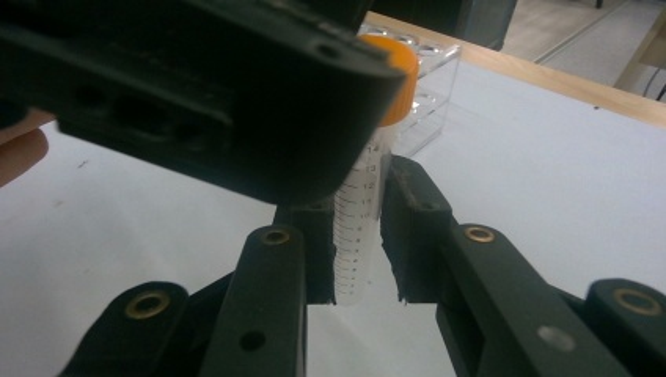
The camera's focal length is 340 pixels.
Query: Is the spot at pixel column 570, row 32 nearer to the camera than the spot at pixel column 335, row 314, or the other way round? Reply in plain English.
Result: That's the spot at pixel column 335, row 314.
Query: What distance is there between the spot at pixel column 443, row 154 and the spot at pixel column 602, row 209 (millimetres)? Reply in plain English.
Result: 109 mm or so.
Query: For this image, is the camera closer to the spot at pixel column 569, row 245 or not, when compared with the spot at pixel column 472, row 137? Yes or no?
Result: Yes
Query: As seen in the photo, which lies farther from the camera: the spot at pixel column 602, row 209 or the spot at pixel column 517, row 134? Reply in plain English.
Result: Looks like the spot at pixel column 517, row 134.
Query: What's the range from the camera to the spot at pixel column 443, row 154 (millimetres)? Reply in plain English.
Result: About 267 mm.
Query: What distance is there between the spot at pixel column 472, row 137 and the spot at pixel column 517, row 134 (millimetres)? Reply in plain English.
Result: Around 40 mm, point to point.
